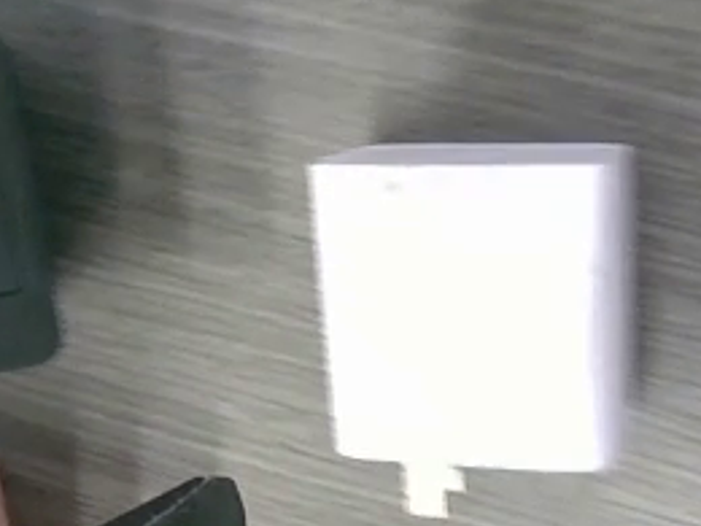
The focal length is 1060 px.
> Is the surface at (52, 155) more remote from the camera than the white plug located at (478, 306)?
Yes.
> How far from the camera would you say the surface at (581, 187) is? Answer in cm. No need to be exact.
18 centimetres.
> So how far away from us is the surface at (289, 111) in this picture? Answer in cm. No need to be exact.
23 centimetres.
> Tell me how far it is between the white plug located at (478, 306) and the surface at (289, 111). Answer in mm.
65 millimetres.
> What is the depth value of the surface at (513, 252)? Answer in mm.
181 millimetres.
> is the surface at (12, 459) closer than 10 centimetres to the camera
No.
